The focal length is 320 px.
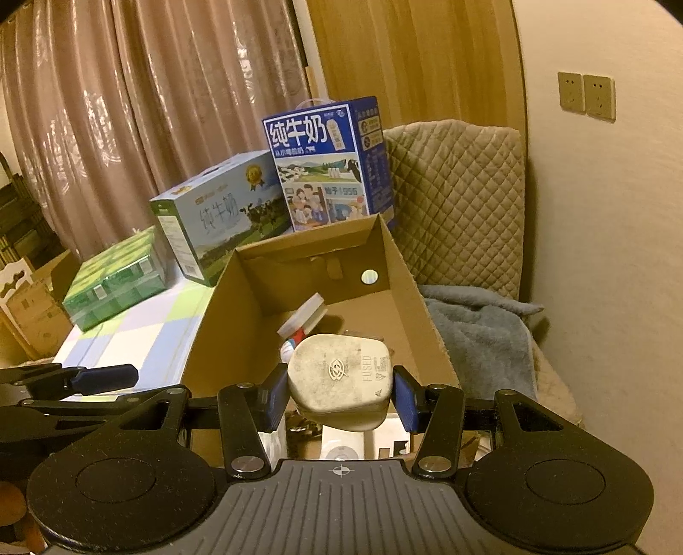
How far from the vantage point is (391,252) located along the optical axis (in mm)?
399

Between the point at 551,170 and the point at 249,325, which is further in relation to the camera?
the point at 551,170

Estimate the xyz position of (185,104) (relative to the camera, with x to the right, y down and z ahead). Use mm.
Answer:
(-764, -932, 1223)

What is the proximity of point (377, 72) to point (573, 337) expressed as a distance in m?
0.811

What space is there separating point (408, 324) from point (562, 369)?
0.693 meters

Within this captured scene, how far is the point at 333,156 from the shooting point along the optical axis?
551mm

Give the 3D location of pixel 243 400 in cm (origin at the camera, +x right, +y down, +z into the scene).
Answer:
(-3.0, 3.2, 9.0)

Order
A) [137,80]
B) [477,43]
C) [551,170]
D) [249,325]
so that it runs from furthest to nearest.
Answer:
[137,80]
[551,170]
[477,43]
[249,325]

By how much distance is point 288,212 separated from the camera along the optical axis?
76.1 cm

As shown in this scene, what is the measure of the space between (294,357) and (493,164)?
0.717 meters

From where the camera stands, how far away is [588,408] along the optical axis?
24.66 inches

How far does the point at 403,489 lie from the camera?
5.1cm

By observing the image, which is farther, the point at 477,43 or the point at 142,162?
the point at 142,162

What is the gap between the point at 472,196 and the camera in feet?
2.255

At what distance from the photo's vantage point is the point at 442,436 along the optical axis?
0.222 ft

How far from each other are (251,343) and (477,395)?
0.477m

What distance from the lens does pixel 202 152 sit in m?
1.384

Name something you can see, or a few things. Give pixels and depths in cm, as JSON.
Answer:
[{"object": "white fused plug", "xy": [342, 376], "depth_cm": 13.0}]
